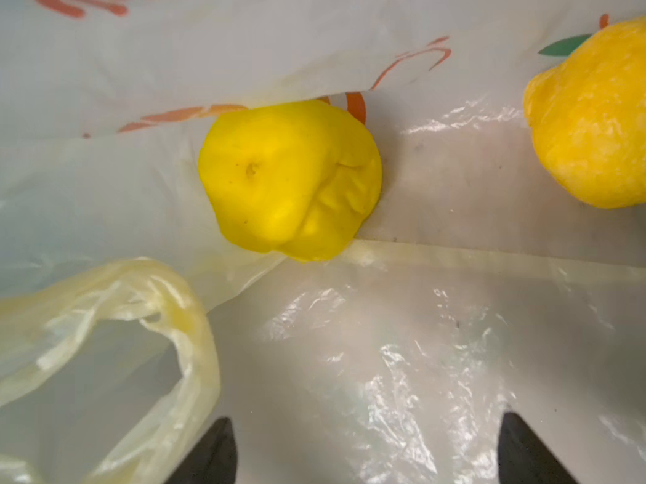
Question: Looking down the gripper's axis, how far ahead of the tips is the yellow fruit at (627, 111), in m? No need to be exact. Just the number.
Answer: 0.06

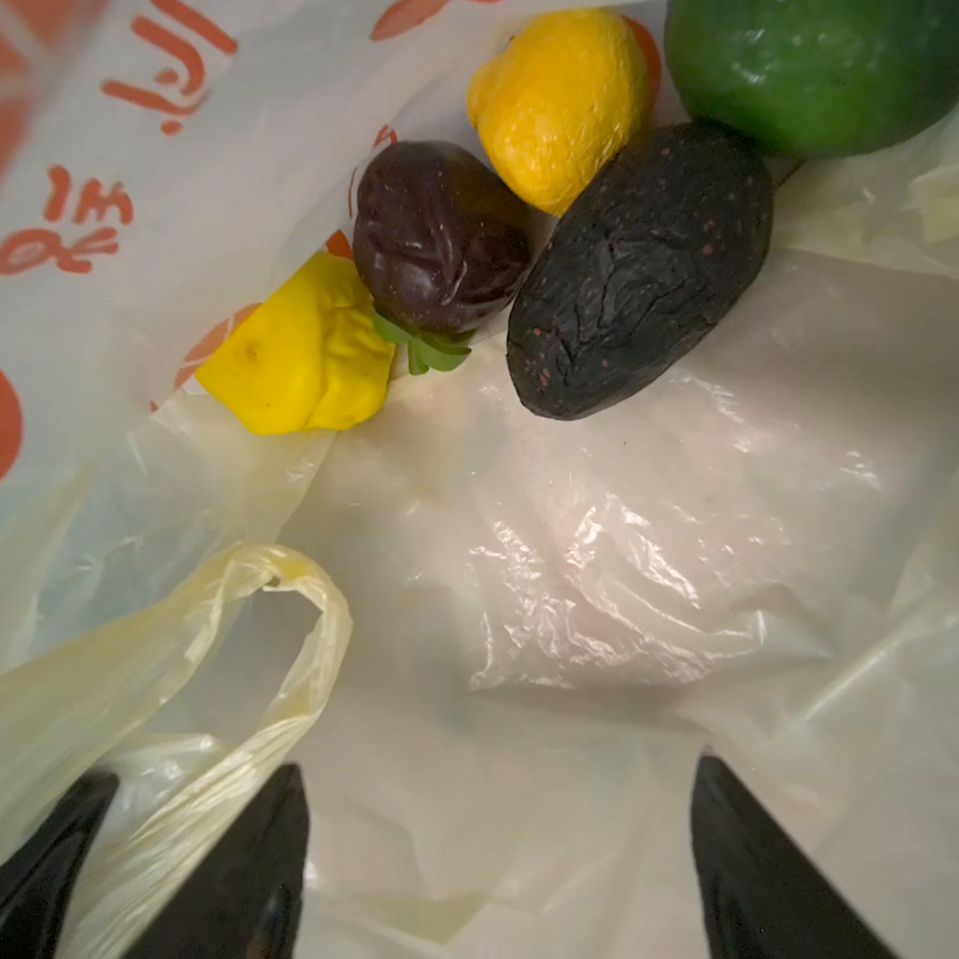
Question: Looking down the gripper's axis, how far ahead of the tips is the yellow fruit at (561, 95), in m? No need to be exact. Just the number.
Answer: 0.13

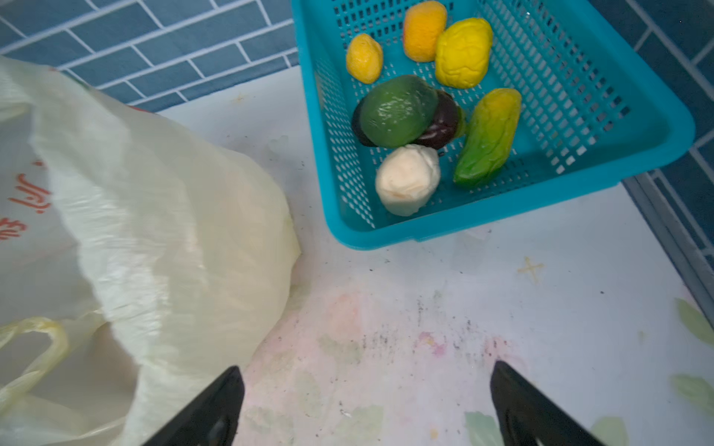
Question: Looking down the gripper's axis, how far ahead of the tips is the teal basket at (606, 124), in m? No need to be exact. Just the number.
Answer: 0.17

